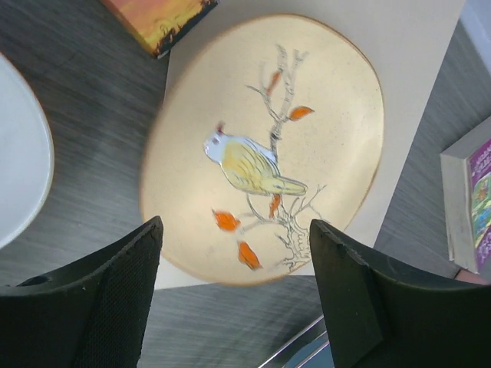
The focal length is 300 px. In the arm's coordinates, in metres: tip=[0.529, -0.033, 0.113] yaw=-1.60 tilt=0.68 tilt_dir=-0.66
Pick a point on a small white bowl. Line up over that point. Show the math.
Small white bowl: at (26, 142)
Where the gripper would land: (199, 183)
Offset right in the picture ≈ -0.087 m
Offset up in the picture ≈ 0.040 m
Picture right, in the arm's axes = (cos(yaw), sin(yaw)) = (cos(-1.60), sin(-1.60)) = (-0.029, -1.000)
Picture up, in the arm's axes = (-sin(yaw), cos(yaw)) = (1.000, -0.029)
Move = offset right × picture right + offset up × picture up = -0.087 × (-0.029, -1.000) + 0.040 × (1.000, -0.029) = (0.043, 0.086) m
New position = tip + move = (0.529, -0.033) + (0.043, 0.086) = (0.572, 0.053) m
Length of the move = √(0.043² + 0.086²) = 0.096 m
Already lined up (within 0.02 m)? 0.096 ≥ 0.02, so no
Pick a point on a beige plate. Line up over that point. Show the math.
Beige plate: at (265, 146)
Where the gripper would land: (199, 183)
Offset right in the picture ≈ 0.050 m
Offset up in the picture ≈ 0.021 m
Picture right, in the arm's axes = (cos(yaw), sin(yaw)) = (cos(-1.60), sin(-1.60)) = (-0.029, -1.000)
Picture up, in the arm's axes = (-sin(yaw), cos(yaw)) = (1.000, -0.029)
Move = offset right × picture right + offset up × picture up = 0.050 × (-0.029, -1.000) + 0.021 × (1.000, -0.029) = (0.020, -0.051) m
New position = tip + move = (0.529, -0.033) + (0.020, -0.051) = (0.549, -0.084) m
Length of the move = √(0.020² + (-0.051)²) = 0.055 m
Already lined up (within 0.02 m)? 0.055 ≥ 0.02, so no
